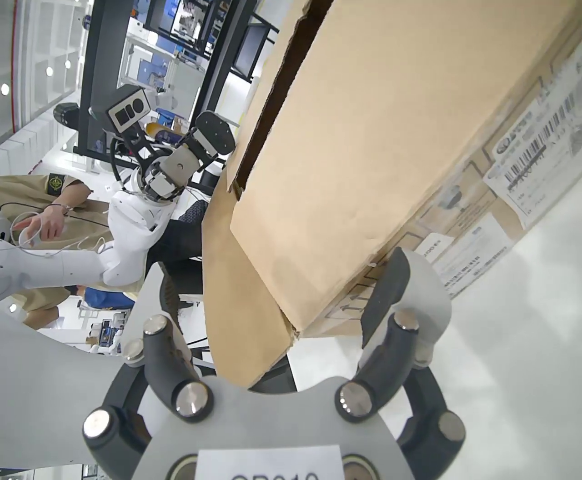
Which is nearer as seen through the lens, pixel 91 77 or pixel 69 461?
pixel 69 461

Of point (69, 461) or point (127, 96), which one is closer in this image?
point (127, 96)

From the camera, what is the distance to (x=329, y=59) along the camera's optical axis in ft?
0.471

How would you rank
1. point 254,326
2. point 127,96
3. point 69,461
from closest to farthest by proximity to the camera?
point 254,326, point 127,96, point 69,461

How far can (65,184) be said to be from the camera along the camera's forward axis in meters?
0.764

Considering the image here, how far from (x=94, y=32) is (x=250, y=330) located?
2.575 ft

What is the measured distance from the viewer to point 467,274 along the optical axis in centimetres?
17.7

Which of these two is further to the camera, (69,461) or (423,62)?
(69,461)

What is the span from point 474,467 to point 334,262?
8.73 inches

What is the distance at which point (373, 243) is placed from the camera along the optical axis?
0.384ft

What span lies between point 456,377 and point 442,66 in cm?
24.2

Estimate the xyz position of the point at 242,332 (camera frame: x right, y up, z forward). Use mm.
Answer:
(-38, -85, 204)

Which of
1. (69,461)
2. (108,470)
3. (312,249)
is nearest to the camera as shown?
(108,470)

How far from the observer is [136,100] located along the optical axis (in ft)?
0.913

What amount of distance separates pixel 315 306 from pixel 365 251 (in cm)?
5.0

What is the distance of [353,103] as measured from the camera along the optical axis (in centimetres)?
12.9

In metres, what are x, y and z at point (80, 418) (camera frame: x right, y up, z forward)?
(-0.357, -0.310, 0.360)

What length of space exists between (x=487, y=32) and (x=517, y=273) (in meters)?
0.179

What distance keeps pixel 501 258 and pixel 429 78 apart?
16.9 cm

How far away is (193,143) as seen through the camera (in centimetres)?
31.0

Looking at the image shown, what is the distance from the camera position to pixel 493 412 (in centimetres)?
16.4

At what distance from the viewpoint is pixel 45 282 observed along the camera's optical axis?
0.474 metres

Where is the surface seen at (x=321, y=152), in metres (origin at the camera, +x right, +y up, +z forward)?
(0.024, 0.058, 0.146)
